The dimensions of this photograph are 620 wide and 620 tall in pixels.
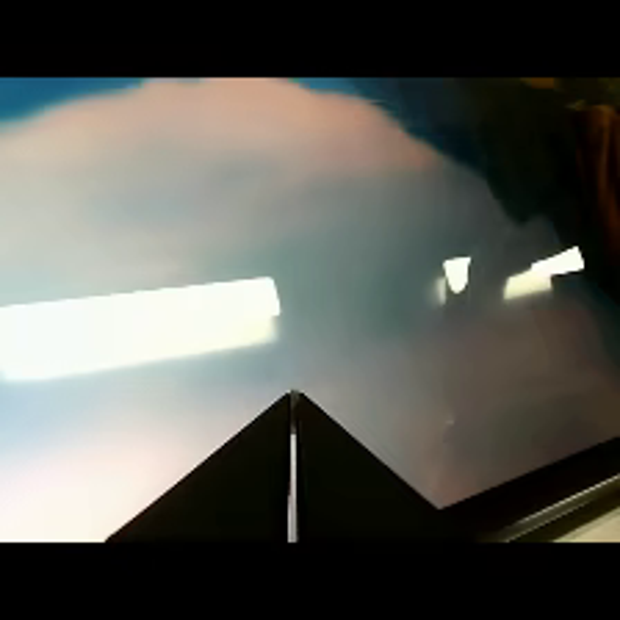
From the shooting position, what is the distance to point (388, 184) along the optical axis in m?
0.628

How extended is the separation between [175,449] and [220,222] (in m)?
0.183

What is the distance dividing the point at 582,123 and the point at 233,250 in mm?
446

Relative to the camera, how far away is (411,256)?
62.0 cm

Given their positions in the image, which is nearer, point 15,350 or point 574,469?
point 15,350

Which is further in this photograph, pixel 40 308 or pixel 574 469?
pixel 574 469

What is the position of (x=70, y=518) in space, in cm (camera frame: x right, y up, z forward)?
(-14.3, -13.0, 43.4)

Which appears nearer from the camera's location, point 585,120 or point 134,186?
point 134,186

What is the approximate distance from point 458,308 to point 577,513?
219mm

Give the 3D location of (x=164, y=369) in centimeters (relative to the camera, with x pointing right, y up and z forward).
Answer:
(-9.1, -3.6, 48.6)

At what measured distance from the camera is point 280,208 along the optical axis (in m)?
0.565

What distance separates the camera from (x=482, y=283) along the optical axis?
0.655m

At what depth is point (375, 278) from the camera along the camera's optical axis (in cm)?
59.5

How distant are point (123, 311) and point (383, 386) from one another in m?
0.229

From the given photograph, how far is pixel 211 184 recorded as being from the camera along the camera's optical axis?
0.540 meters

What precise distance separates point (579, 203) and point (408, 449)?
1.224 feet

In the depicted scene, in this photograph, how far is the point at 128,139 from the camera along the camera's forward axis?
0.515 m

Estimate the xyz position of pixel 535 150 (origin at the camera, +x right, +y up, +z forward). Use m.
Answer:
(0.273, 0.189, 0.737)

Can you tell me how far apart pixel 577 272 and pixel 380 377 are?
0.295 m

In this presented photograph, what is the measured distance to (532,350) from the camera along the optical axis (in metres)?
0.665

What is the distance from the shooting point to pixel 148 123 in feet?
1.726
